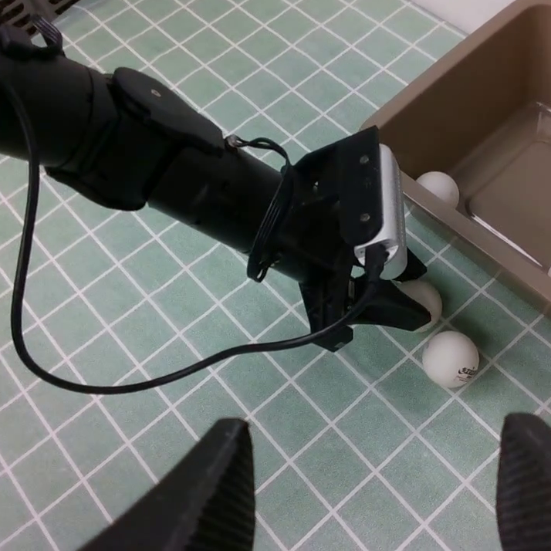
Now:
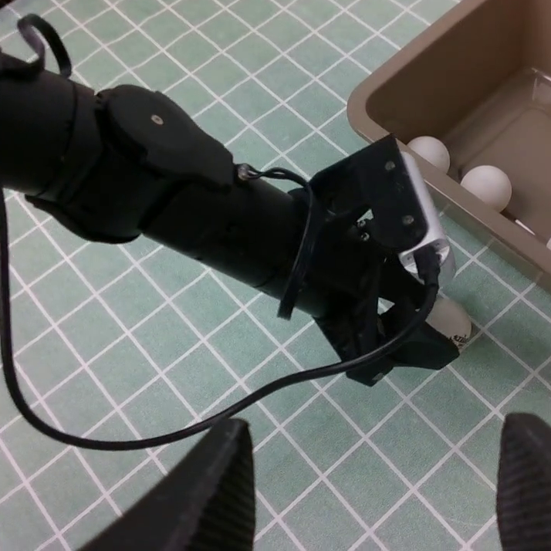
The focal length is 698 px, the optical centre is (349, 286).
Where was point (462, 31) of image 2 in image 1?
[467, 67]
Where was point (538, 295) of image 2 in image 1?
[546, 328]
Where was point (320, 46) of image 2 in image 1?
[328, 82]
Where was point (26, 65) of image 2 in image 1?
moved
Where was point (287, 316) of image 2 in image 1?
moved
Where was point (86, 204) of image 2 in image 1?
moved
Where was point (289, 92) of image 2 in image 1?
[298, 127]
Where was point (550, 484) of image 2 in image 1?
on the gripper
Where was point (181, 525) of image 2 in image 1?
on the gripper
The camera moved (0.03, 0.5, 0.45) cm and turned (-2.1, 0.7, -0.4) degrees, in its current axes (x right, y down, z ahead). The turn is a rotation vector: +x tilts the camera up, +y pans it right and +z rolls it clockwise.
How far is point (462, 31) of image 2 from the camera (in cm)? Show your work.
Same point in image 1: (467, 67)
Lens distortion: small
Corrected for the turn = (467, 67) rotated by (2.1, -0.7, 0.4) degrees = (461, 40)
Disparity in y = 40 - 31 = 9 px, too small to triangulate
Estimated depth ≈ 55.7 cm
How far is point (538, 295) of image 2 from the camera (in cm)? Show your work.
Same point in image 1: (546, 328)
Lens distortion: small
Corrected for the turn = (546, 328) rotated by (2.1, -0.7, 0.4) degrees = (536, 304)
Disparity in y = 304 - 295 = 9 px, too small to triangulate
Estimated depth ≈ 52.9 cm
